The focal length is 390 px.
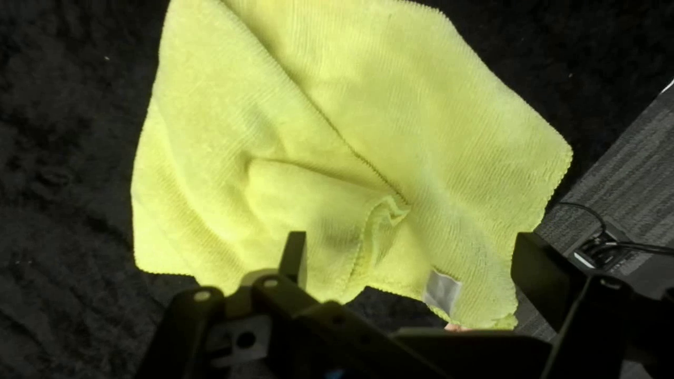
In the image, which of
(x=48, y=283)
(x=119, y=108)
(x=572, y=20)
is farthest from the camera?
(x=48, y=283)

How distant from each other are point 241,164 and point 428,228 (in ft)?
0.322

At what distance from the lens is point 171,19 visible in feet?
0.578

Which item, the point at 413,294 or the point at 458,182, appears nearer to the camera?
the point at 458,182

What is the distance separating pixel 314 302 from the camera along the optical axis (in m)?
0.103

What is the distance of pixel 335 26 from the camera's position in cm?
17.6

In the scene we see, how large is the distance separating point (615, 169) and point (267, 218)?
1.112 metres

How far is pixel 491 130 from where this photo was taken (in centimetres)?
18.1

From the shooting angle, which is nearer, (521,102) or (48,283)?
(521,102)

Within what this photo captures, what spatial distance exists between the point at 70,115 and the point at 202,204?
9.6 cm

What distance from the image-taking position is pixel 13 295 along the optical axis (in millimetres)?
259

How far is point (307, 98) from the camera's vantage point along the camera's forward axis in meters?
0.186

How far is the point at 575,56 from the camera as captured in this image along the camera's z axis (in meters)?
0.184

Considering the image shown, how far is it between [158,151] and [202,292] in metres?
0.114

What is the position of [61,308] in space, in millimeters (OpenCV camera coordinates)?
(-187, 79, 261)

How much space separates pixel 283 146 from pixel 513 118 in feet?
0.360

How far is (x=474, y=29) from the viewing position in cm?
18.3

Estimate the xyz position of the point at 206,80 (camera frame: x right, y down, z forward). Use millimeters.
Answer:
(-61, -51, 179)

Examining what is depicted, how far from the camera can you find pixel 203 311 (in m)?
0.100

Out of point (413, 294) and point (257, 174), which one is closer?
point (257, 174)

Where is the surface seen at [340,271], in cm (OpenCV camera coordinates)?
(0.1, 3.8, 18.3)

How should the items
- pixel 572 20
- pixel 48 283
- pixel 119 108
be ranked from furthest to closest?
pixel 48 283, pixel 119 108, pixel 572 20

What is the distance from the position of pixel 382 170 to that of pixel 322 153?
0.031 m
